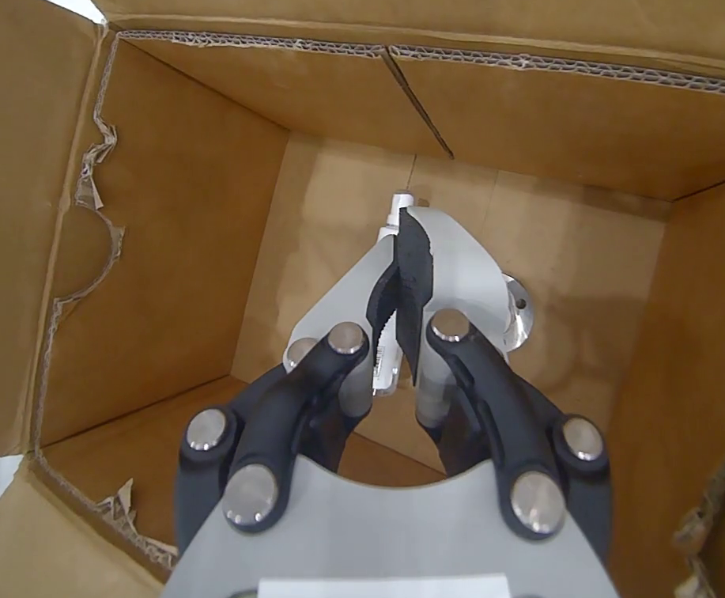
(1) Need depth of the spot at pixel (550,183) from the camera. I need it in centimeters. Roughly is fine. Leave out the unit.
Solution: 24
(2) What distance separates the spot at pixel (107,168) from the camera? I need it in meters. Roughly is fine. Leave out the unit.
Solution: 0.20
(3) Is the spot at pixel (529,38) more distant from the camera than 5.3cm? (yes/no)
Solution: yes
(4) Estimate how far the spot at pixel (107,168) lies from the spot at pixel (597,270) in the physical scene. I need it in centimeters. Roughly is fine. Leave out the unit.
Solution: 29
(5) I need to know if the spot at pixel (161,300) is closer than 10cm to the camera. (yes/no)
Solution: no
